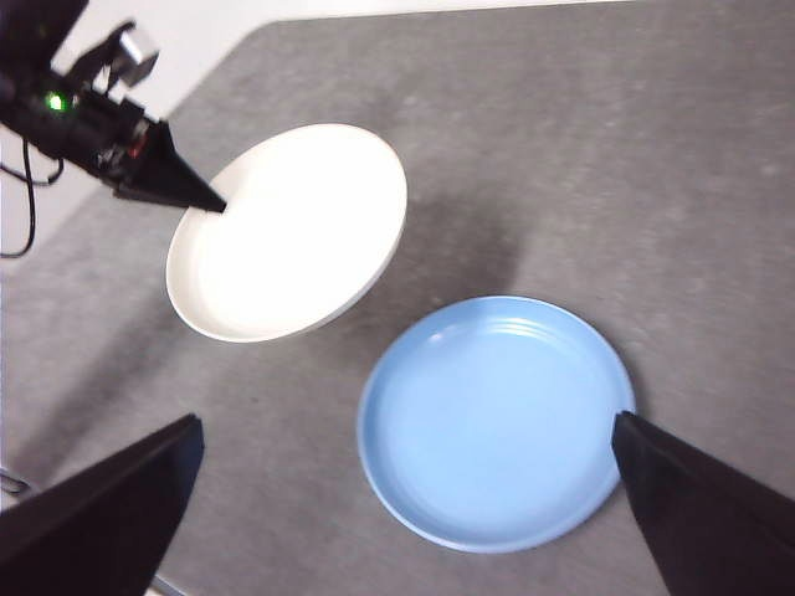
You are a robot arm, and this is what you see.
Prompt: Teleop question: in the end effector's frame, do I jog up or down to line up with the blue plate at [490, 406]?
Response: Down.

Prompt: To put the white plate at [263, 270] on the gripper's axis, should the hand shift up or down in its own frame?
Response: Down.

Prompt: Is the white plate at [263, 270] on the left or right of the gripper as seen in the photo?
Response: Left.

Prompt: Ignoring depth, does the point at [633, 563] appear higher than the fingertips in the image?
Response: No.

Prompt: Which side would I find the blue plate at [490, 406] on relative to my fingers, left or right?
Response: Right.

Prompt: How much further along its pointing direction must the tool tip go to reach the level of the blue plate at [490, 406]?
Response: 0.268 meters.

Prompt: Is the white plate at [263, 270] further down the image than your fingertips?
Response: No.

